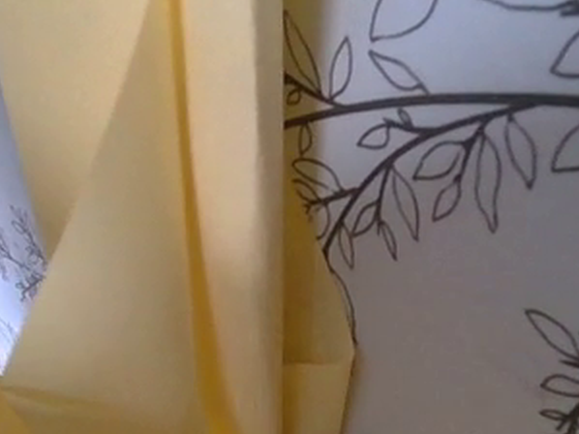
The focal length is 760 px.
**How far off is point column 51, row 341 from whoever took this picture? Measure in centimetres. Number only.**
8.1

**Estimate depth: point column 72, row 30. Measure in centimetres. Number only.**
8.7

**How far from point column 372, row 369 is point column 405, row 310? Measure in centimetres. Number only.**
1.0

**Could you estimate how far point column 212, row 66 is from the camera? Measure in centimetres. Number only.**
7.0

